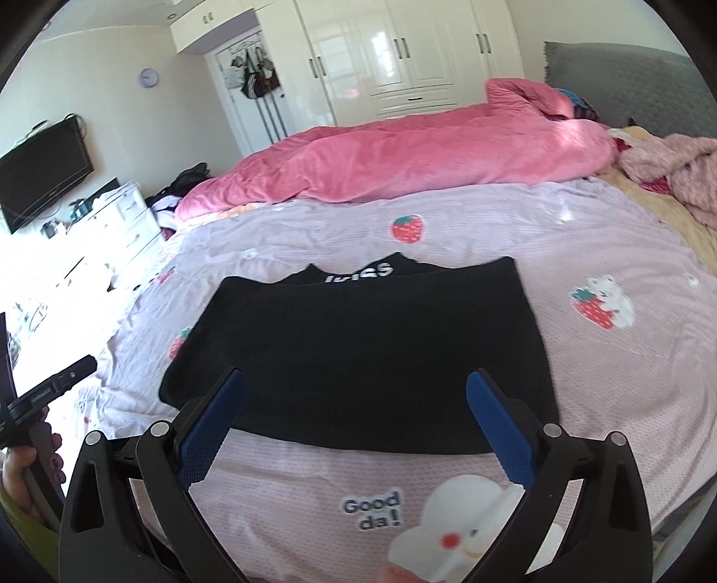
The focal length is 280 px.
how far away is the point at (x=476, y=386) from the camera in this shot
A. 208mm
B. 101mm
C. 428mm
B.
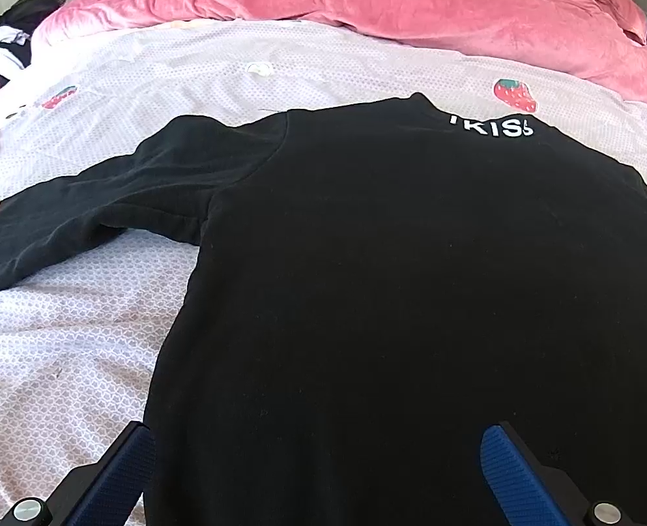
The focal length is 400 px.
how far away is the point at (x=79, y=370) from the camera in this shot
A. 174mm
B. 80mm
A.
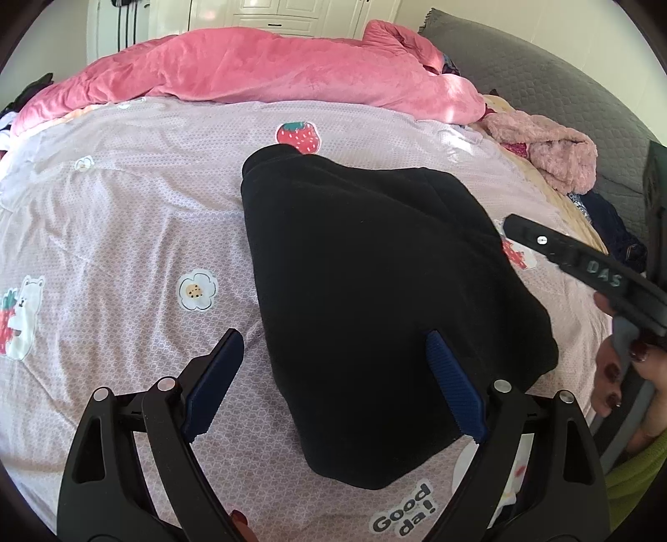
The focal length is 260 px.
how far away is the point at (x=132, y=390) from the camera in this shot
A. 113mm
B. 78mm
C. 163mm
A.
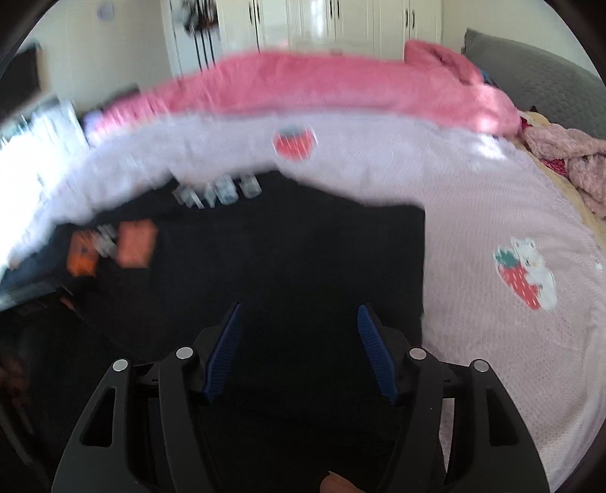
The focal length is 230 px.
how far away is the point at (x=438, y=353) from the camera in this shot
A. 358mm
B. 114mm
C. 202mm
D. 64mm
B.
